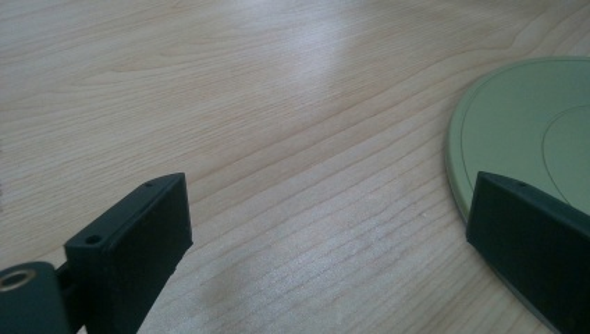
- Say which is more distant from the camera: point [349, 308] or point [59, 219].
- point [59, 219]
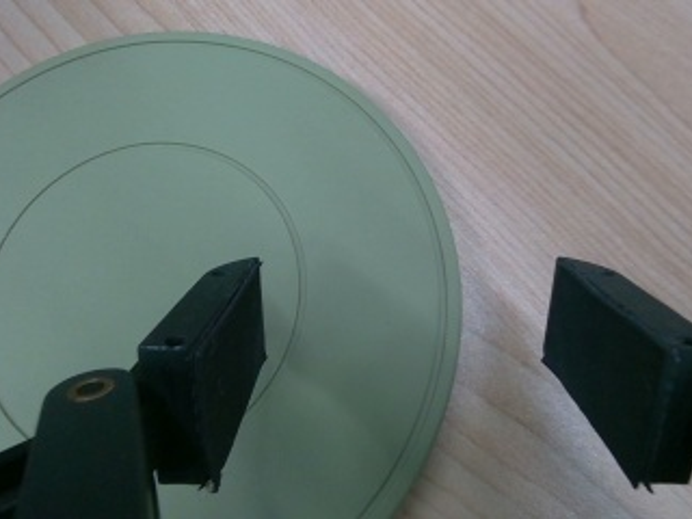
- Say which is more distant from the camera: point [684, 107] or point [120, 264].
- point [684, 107]
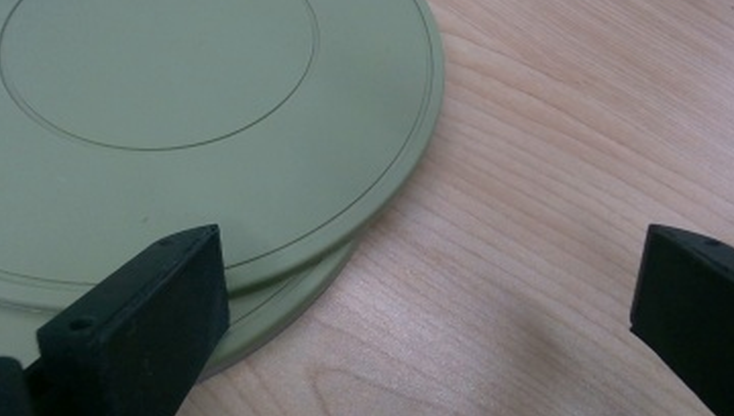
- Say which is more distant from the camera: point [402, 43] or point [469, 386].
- point [402, 43]
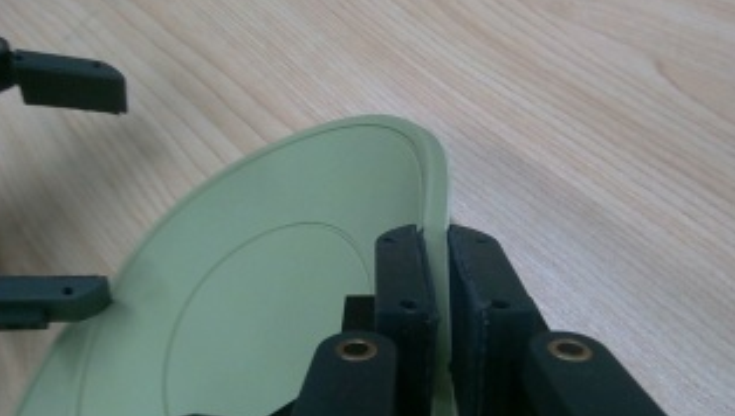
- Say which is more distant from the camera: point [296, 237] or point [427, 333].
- point [296, 237]
